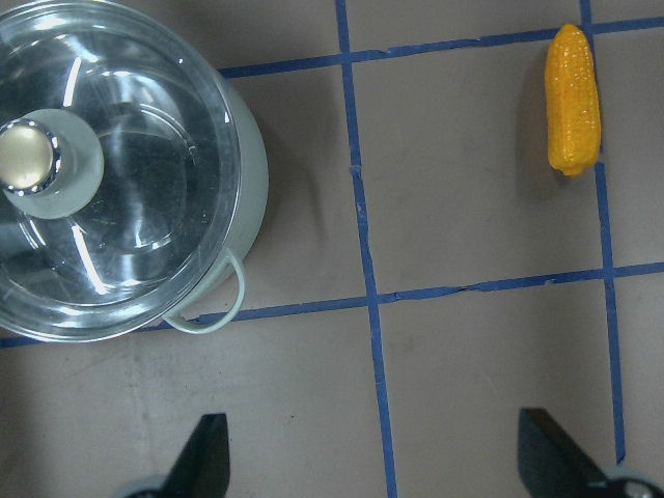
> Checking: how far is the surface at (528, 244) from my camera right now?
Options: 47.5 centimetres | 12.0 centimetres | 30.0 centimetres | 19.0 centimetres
47.5 centimetres
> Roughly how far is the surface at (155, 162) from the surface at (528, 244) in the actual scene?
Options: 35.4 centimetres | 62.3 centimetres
35.4 centimetres
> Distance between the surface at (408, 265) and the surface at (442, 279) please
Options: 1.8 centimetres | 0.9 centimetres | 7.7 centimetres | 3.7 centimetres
3.7 centimetres
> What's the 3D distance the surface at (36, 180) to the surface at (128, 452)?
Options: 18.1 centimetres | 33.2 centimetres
33.2 centimetres
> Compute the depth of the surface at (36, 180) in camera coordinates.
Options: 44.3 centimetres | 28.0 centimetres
28.0 centimetres
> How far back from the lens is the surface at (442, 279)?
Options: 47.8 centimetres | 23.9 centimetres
47.8 centimetres
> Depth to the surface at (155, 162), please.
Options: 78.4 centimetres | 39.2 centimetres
39.2 centimetres
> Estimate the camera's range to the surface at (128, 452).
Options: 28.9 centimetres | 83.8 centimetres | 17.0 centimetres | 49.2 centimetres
49.2 centimetres
